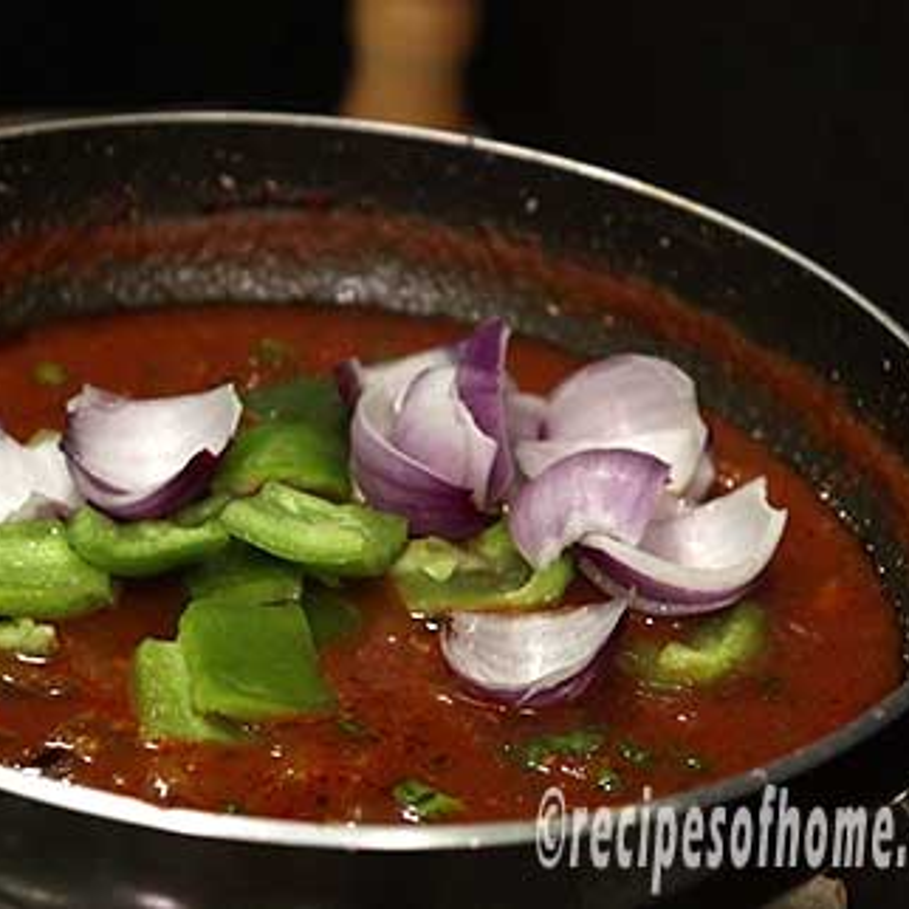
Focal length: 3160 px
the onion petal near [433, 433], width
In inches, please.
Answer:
1.2 inches.
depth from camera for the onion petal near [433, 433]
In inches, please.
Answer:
23.9 inches.
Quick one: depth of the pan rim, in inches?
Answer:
18.9 inches.
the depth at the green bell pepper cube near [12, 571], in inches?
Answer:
23.1 inches.
